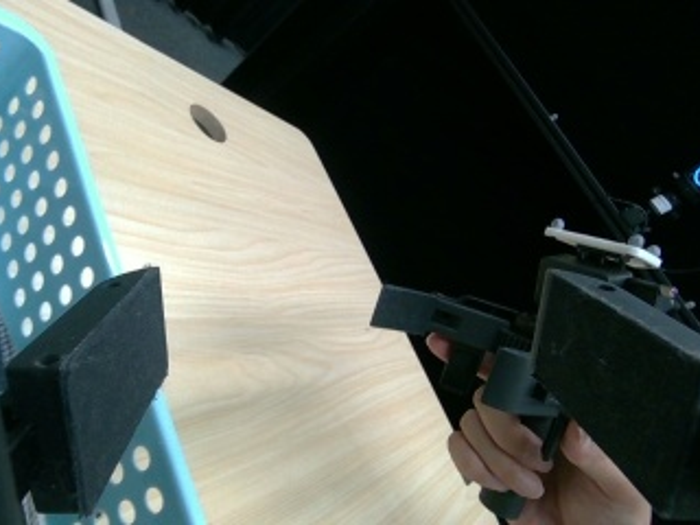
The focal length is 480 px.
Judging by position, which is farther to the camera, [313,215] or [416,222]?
[416,222]

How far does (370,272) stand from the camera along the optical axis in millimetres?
648

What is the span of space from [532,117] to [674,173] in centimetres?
35.2

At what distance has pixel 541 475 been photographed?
29.3 cm

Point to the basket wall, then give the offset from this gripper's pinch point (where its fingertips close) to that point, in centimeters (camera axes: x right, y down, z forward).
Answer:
(51, 206), offset (-13.3, -3.3, 8.6)

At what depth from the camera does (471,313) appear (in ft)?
0.93

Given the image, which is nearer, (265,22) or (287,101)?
(287,101)

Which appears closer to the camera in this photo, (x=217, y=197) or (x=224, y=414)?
(x=224, y=414)

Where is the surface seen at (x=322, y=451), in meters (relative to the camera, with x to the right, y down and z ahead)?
(-0.022, 0.147, 0.368)

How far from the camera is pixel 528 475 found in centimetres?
26.6

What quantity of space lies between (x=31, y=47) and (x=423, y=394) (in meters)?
0.51

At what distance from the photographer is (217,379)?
0.32 metres

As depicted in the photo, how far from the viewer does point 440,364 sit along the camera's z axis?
145.7cm

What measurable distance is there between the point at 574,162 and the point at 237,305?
1.12m

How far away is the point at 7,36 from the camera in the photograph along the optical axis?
0.20m

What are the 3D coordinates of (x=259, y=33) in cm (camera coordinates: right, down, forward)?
(-50.3, -126.2, 257.6)

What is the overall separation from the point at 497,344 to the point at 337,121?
1532 millimetres

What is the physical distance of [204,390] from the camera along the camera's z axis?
302 millimetres
